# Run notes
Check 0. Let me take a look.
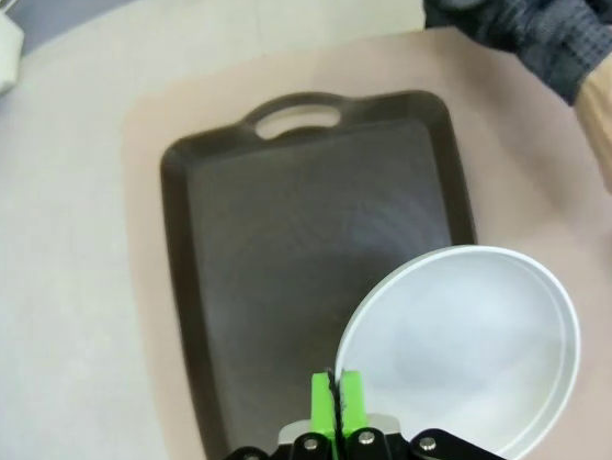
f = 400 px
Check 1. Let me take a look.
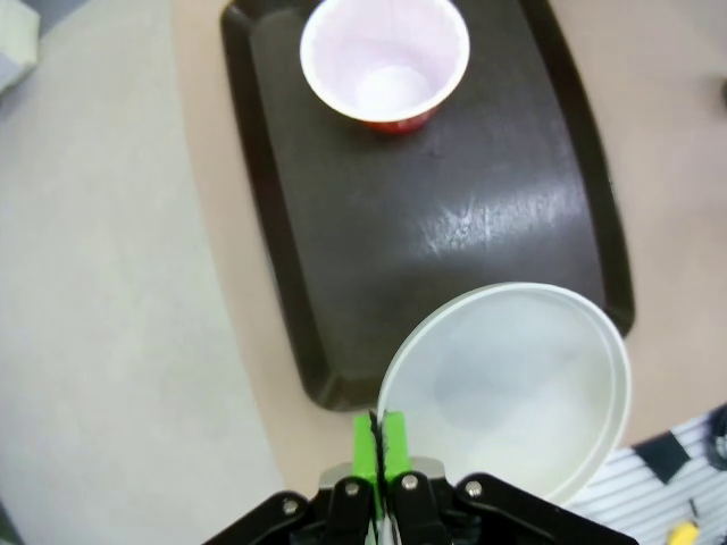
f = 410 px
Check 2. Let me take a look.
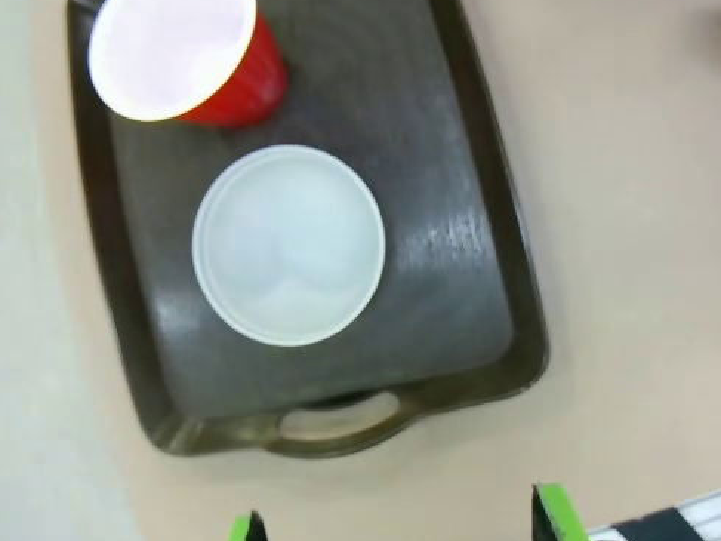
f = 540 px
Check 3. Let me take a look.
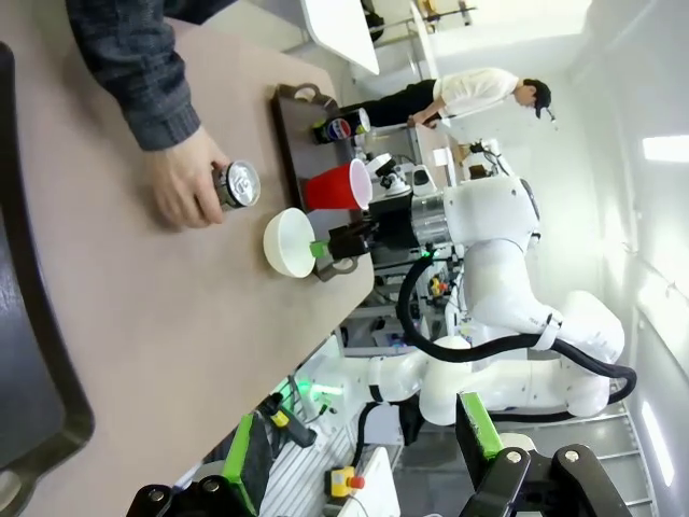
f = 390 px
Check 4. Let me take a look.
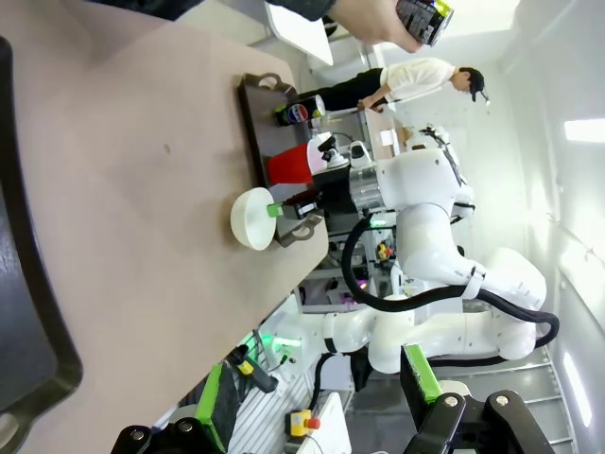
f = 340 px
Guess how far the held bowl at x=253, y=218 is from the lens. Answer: ~0.606 m.
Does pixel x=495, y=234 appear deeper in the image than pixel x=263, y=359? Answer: Yes.
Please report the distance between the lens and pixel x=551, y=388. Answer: ~2.705 m.
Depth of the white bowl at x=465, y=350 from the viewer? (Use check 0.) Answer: ~0.155 m.
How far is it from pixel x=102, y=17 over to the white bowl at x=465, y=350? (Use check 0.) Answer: ~1.959 m.
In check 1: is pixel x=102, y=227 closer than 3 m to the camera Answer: Yes.
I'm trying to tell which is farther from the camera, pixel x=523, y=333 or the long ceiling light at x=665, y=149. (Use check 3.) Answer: The long ceiling light at x=665, y=149.
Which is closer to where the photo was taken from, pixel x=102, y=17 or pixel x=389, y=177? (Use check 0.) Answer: Pixel x=389, y=177.
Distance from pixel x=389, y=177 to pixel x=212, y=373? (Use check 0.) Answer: ~0.260 m.
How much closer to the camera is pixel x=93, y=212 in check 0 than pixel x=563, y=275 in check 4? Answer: 1.633 m.
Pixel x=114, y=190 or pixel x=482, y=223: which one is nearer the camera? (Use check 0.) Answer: Pixel x=482, y=223.
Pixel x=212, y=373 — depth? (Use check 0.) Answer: ~0.375 m.
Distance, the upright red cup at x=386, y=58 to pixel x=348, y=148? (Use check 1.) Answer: ~0.082 m.
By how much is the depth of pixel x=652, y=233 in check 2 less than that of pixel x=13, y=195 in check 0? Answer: 1.130 m.
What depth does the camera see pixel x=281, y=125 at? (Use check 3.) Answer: ~0.672 m.
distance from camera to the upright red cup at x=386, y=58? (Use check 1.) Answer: ~0.302 m.
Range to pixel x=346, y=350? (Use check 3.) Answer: ~2.912 m.
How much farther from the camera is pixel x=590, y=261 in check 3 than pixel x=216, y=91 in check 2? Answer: 3.678 m.
